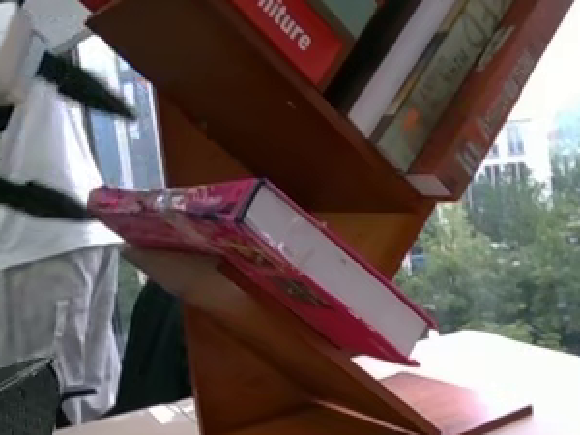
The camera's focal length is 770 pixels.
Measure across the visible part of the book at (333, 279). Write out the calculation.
Real size ~ 17.8 cm
Edges: (157, 192), (431, 328)
Size in the image = sqrt((431 - 157)**2 + (328 - 192)**2) = 306 px
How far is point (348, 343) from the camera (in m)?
0.491
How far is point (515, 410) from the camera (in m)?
0.560
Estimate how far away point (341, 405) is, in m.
0.631
